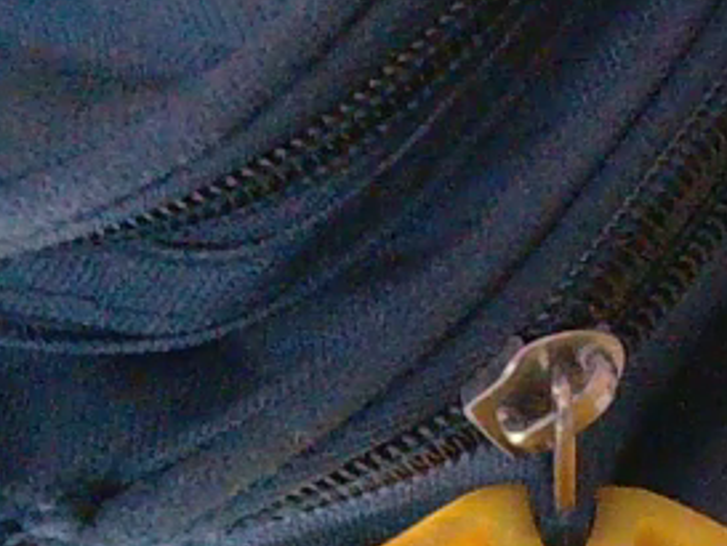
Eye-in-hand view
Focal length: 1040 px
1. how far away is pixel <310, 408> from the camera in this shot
About 9.2 cm from the camera.
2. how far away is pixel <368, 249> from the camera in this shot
About 9.3 cm from the camera.
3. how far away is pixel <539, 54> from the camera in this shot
About 8.7 cm from the camera.
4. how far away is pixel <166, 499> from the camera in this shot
About 9.7 cm from the camera.
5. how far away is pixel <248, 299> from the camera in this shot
About 9.5 cm from the camera.
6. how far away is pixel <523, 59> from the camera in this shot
About 8.6 cm from the camera.
